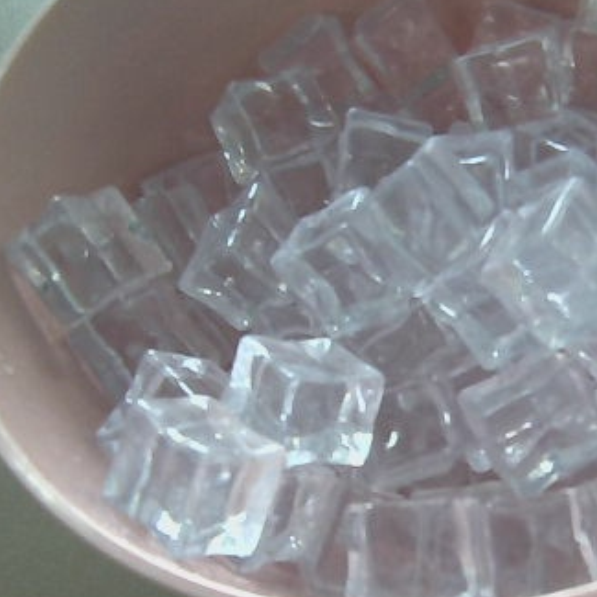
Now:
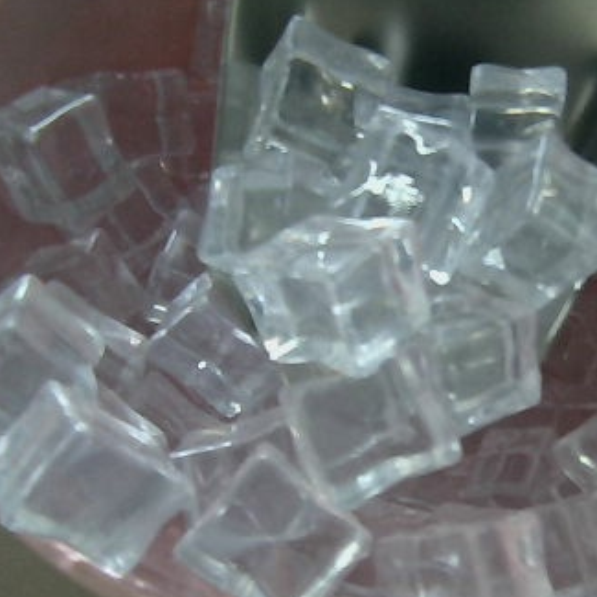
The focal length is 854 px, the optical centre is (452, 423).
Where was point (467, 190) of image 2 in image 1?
moved
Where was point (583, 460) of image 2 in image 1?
moved
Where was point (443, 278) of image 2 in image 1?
moved
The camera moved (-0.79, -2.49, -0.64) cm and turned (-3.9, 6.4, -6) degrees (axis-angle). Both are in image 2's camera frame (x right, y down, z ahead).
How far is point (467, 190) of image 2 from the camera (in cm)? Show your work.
Match in image 1: it moved, so can't triangulate
Depth: about 15.7 cm
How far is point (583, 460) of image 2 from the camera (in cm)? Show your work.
Match in image 1: it moved, so can't triangulate
Depth: about 17.6 cm
